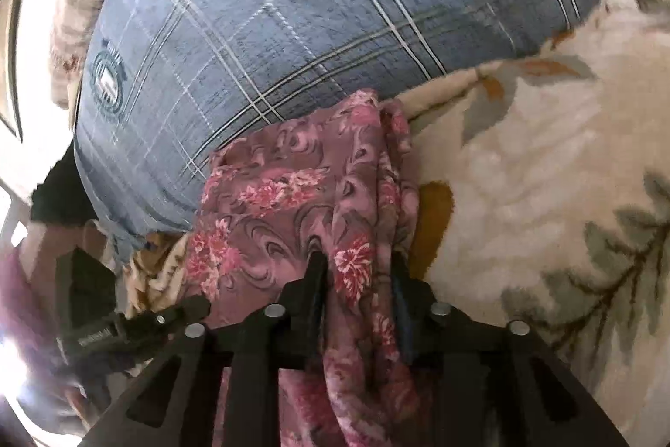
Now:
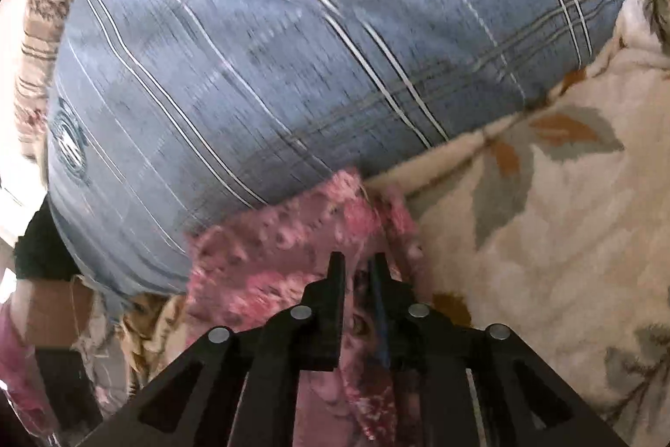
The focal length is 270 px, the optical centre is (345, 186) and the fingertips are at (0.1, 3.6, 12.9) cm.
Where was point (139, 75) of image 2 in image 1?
[190, 13]
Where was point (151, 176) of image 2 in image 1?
[186, 101]
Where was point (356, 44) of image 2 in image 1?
out of view
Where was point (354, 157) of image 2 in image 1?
[365, 81]
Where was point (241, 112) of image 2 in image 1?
[277, 41]
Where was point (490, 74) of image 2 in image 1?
[478, 19]
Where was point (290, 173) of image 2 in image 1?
[310, 94]
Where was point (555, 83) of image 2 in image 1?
[545, 39]
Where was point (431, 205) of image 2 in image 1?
[427, 124]
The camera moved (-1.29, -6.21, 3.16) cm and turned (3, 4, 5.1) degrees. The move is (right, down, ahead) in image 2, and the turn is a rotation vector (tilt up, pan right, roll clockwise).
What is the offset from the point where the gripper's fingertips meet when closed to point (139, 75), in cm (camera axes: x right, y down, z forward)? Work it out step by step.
In image 1: (190, 13)
Lens distortion: too large to triangulate
Depth by eye: about 17.8 cm
Right of the camera: about -19.0 cm
Down from the camera: about -10.3 cm
From the fingertips = (right, down, depth) - fingertips = (-19.0, -10.3, 17.8) - (0.1, 3.6, 12.9) = (-19.1, -13.9, 4.9) cm
Between the fingers? no
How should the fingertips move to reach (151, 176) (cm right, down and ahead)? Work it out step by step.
In image 1: (186, 101)
Lens distortion: too large to triangulate
Depth by eye: about 23.8 cm
Right of the camera: about -21.3 cm
Down from the camera: about -1.2 cm
From the fingertips = (right, down, depth) - fingertips = (-21.3, -1.2, 23.8) - (0.1, 3.6, 12.9) = (-21.4, -4.8, 10.9) cm
Between the fingers? no
